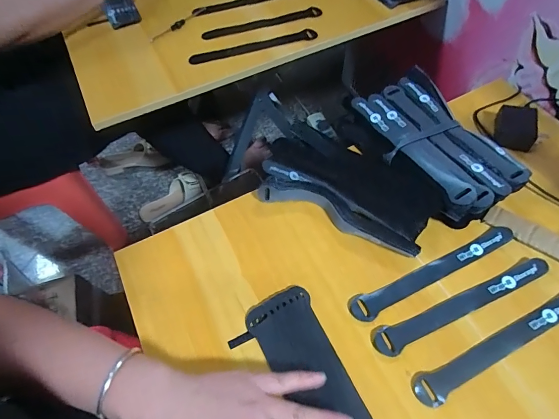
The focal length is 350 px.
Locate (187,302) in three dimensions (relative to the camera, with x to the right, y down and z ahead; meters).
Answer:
(-0.100, 0.101, 0.380)

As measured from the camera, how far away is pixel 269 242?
0.406 m

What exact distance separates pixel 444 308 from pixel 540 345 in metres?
0.092

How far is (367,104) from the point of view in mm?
476

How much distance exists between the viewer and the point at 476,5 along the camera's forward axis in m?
0.628

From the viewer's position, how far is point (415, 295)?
0.372 m

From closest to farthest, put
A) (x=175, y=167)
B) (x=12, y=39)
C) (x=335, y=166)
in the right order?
(x=335, y=166) → (x=12, y=39) → (x=175, y=167)

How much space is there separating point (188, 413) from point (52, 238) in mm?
1007

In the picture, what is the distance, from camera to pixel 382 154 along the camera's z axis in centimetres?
43.8

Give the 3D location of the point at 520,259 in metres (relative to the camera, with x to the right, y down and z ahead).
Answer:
(0.267, 0.056, 0.391)

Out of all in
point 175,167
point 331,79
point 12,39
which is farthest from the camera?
point 331,79

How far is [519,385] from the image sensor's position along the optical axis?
0.325 m

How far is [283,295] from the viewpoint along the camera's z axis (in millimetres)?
367

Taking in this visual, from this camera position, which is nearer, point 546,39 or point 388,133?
point 388,133

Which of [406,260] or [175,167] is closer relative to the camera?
[406,260]

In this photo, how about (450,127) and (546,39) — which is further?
(546,39)

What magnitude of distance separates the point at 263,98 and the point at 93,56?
335 millimetres

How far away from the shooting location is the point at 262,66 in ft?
1.777

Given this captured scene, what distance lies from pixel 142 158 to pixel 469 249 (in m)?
1.019

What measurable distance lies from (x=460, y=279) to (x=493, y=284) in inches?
1.33

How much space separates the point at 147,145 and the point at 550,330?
1091 millimetres

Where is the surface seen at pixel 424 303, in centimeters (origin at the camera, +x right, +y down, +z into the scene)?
(15.1, 9.8, 36.6)

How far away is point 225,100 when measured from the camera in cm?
108.3
